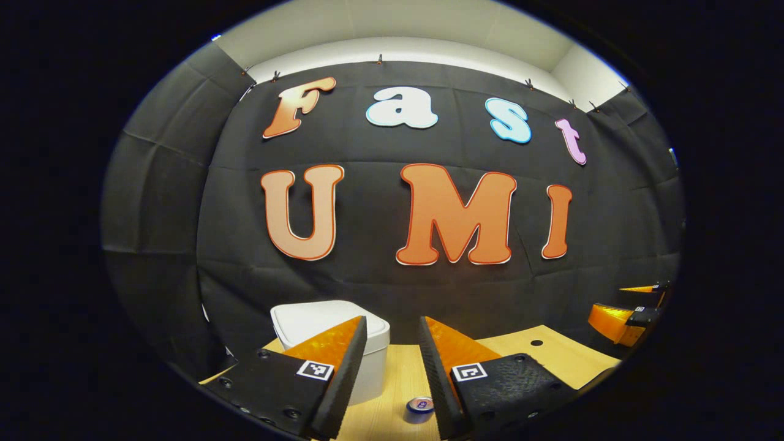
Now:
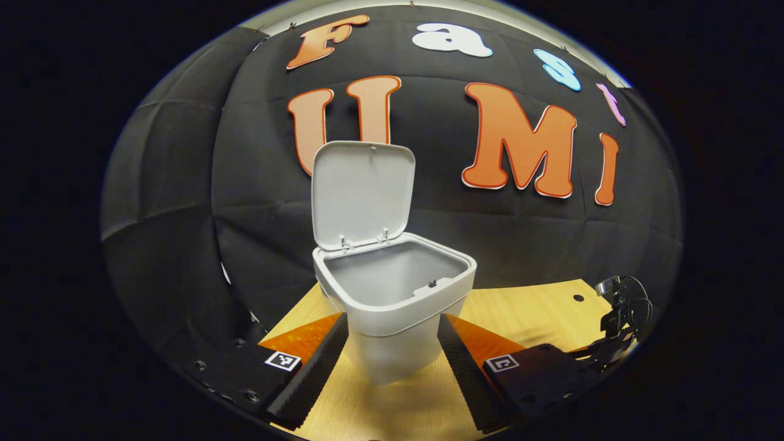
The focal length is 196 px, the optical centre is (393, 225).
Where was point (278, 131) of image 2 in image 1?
[253, 202]
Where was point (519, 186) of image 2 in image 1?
[451, 260]
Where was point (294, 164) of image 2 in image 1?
[265, 235]
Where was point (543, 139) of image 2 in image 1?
[475, 212]
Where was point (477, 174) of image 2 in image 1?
[409, 254]
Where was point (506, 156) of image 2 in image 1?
[437, 235]
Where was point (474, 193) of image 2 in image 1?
[409, 269]
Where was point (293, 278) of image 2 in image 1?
[262, 328]
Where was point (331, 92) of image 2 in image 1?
[292, 175]
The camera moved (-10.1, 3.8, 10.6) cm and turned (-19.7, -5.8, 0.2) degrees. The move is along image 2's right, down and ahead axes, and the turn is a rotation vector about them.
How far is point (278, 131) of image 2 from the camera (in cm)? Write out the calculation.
In image 1: (253, 202)
Lens distortion: too large to triangulate
Depth by eye ≈ 44.5 cm
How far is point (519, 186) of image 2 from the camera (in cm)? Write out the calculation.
In image 1: (451, 260)
Lens distortion: too large to triangulate
Depth by eye ≈ 42.2 cm
